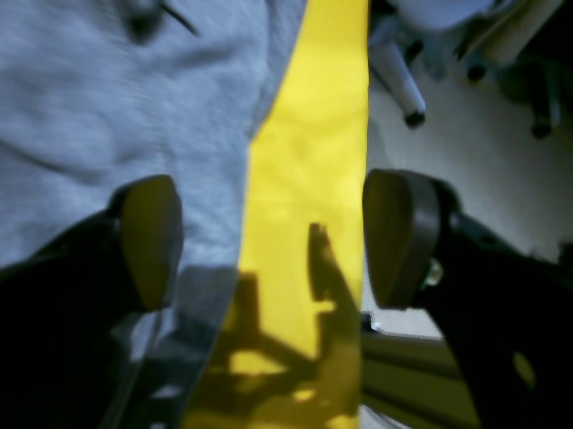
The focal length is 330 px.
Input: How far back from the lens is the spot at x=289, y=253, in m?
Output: 0.183 meters
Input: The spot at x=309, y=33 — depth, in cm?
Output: 24.2 centimeters
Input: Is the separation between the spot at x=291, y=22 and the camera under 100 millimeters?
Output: nope
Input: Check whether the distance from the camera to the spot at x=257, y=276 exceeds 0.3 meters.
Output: nope
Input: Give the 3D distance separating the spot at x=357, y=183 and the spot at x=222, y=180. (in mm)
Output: 96 millimeters
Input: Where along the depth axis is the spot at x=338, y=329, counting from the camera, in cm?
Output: 18.2 centimeters
